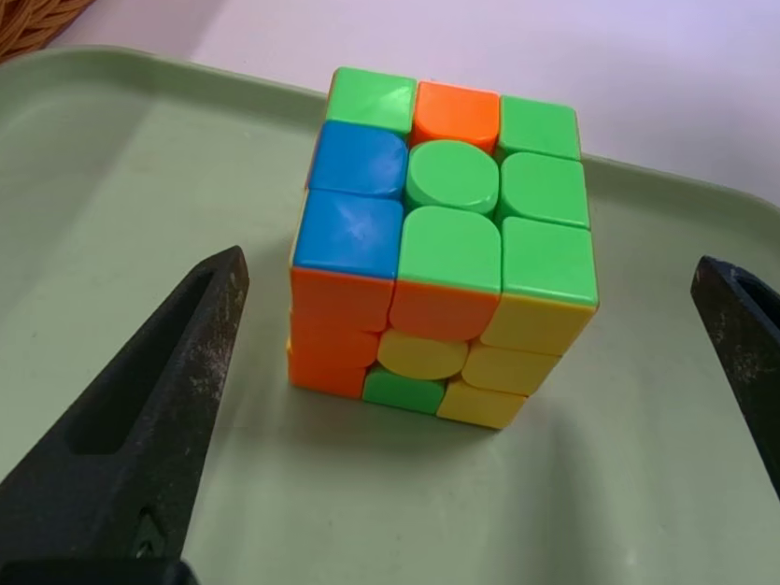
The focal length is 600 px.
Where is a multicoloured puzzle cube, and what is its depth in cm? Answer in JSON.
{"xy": [446, 281], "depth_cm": 10.6}
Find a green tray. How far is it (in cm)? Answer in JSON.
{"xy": [110, 162], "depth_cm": 18.1}
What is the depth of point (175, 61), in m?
0.191
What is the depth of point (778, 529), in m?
0.149
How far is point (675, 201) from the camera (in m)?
0.202
